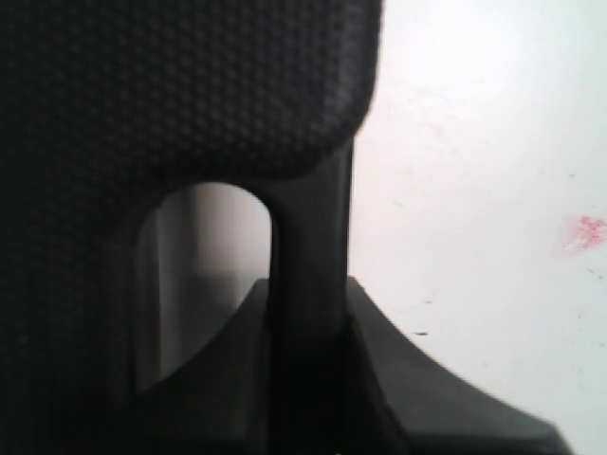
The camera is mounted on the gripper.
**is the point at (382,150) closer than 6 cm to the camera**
no

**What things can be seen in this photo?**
A dark object with a textured surface, a dark upright bar with dark pieces spreading out at its base, and a pale surface with a few marks on it.

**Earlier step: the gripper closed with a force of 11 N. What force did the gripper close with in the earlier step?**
The gripper closed with a force of 11 N.

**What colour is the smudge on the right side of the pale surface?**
Pinkish red

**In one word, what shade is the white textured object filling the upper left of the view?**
Black

